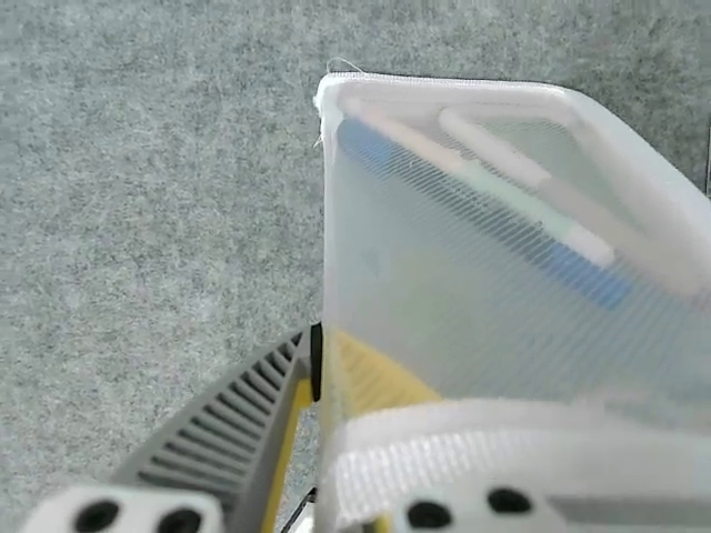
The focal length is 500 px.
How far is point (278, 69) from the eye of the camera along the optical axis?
0.241 meters

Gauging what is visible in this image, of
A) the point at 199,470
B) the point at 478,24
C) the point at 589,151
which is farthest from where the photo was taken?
the point at 478,24

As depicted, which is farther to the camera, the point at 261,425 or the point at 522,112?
the point at 522,112

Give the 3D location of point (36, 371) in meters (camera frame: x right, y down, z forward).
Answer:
(-0.159, 0.058, 0.262)

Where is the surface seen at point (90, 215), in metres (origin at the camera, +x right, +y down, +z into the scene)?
(-0.125, -0.022, 0.252)

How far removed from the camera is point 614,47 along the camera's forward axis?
239mm

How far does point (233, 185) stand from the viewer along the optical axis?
0.249m

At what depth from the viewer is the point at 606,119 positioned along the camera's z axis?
22.2 centimetres

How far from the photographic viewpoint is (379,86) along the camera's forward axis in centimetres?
22.9

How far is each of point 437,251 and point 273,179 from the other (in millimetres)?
99

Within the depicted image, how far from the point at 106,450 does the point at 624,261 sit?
0.261 metres

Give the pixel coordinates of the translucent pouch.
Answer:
[467, 334]

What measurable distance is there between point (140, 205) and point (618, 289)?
213 mm

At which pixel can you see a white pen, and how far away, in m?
(533, 179), 0.197 m

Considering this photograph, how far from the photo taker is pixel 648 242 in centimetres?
18.8

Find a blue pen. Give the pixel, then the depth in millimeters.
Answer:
(489, 212), 192 millimeters

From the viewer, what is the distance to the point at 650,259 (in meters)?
0.184

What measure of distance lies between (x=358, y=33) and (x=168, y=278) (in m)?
0.151

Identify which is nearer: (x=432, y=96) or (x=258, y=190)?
(x=432, y=96)

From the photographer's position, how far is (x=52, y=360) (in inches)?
10.28
